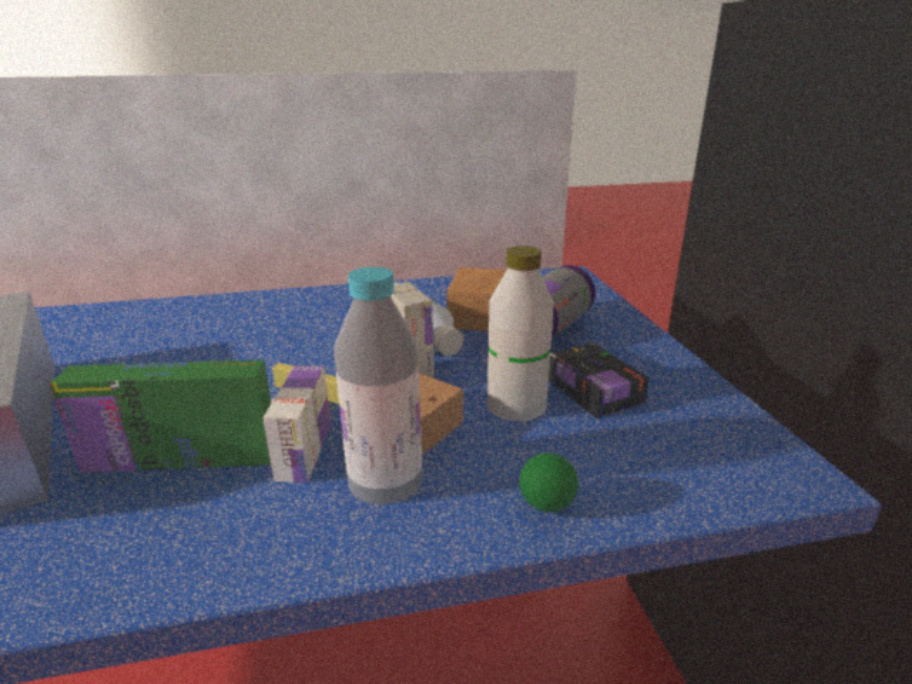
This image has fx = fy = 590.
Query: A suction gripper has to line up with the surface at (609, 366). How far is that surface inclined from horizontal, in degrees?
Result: 0
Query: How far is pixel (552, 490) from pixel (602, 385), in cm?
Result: 16
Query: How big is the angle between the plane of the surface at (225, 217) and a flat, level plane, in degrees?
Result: 90
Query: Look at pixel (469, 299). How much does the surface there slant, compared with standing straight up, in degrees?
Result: 2
